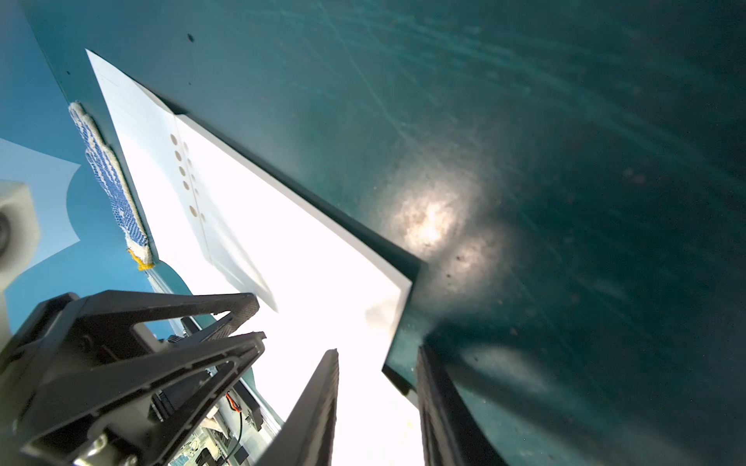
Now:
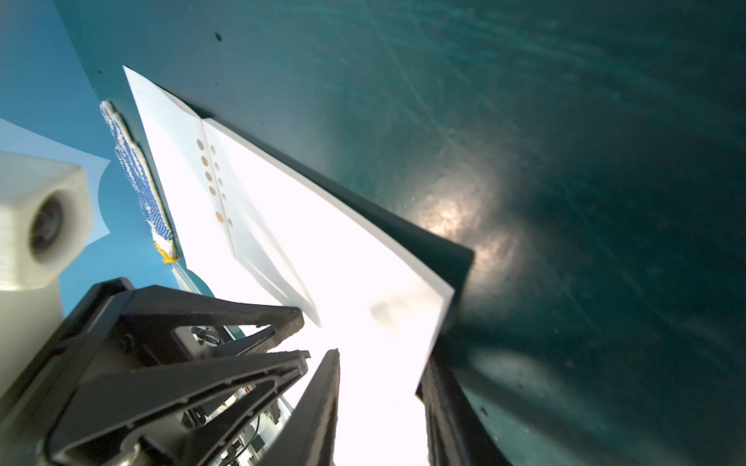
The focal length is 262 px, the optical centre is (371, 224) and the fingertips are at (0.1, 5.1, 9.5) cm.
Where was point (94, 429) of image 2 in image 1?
[59, 420]
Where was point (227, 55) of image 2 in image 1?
[199, 56]
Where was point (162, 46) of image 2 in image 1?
[132, 44]
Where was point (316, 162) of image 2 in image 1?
[285, 161]
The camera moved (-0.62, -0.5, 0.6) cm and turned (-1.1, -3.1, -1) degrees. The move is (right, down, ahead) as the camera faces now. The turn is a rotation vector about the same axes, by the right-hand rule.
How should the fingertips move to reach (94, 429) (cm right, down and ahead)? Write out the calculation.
In image 1: (59, 420)
Lens distortion: small
Corrected for the turn = (59, 420) rotated by (1.1, 3.1, 1) degrees = (92, 396)
Shift in y = 396 - 429 = -33 px
Pixels from centre = 396 - 224 = 172 px
Depth = (focal length · move down - pixels from centre · move ahead) / shift = (262 · (-0.5) - 172 · 0.6) / (-33) = (-131 - 103.2) / (-33) = -234.2 / (-33) = 7.1 cm
Right of the camera ≈ -7.5 cm
Down from the camera ≈ 5.2 cm
From the fingertips = (right, down, depth) - fingertips = (-7.5, 5.2, 7.1) - (0.1, 5.1, 9.5) = (-7.6, 0.1, -2.4) cm
If I closed now, would that point be between the fingertips? no
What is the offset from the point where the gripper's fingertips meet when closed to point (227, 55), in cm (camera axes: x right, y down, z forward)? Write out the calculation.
In image 1: (199, 56)
Lens distortion: small
Corrected for the turn = (199, 56) rotated by (1.1, 3.1, 1) degrees = (220, 52)
Shift in x = 220 - 227 = -7 px, too small to triangulate
Estimated depth ≈ 10.6 cm
Right of the camera ≈ -5.9 cm
Down from the camera ≈ -6.4 cm
From the fingertips = (right, down, depth) - fingertips = (-5.9, -6.4, 10.6) - (0.1, 5.1, 9.5) = (-6.0, -11.5, 1.1) cm
If I closed now, would that point be between the fingertips? no
